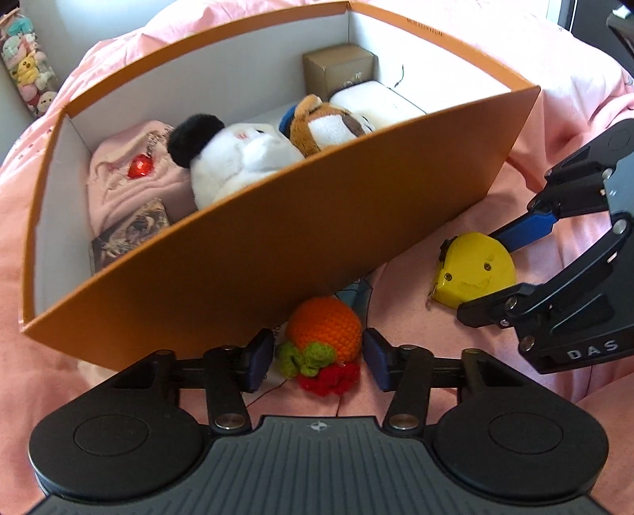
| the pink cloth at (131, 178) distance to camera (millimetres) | 180 |
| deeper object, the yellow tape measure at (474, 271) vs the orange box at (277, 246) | yellow tape measure |
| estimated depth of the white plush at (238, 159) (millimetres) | 147 |
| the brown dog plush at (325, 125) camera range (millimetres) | 174 |
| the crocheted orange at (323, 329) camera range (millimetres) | 147 |
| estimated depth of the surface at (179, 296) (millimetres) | 100 |
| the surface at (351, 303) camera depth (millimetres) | 181 |
